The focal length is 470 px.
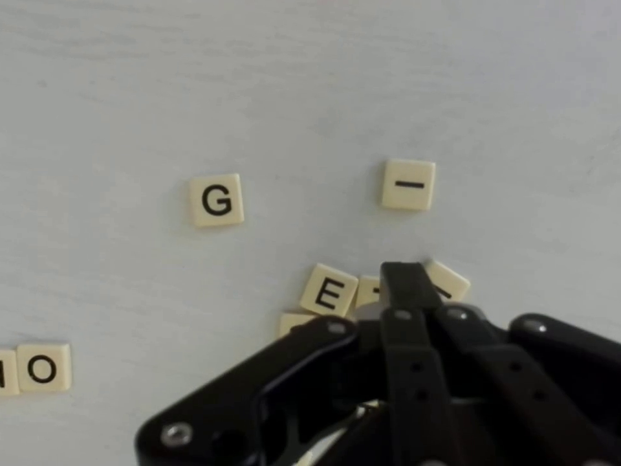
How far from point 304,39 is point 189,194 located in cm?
7.1

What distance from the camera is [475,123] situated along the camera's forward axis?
0.178m

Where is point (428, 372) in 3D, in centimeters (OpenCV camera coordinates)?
(2.4, 2.8, 9.5)

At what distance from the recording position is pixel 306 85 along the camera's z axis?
0.574ft

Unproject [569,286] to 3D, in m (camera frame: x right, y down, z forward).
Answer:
(0.105, 0.022, 0.190)

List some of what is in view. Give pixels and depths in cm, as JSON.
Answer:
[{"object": "bar-marked tile", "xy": [409, 185], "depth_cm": 17.9}]

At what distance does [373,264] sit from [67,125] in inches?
4.94

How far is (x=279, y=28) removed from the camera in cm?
17.1

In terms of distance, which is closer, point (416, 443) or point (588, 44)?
point (416, 443)

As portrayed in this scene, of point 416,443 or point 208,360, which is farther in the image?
point 208,360

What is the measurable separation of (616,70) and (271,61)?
0.422 ft

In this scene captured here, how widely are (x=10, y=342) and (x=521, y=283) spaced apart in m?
0.205

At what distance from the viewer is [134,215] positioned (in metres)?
0.182

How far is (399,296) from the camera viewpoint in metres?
0.141

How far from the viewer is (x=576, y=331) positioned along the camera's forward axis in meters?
0.117

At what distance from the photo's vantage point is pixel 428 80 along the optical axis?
17.5 centimetres

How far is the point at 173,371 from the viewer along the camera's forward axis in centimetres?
19.4
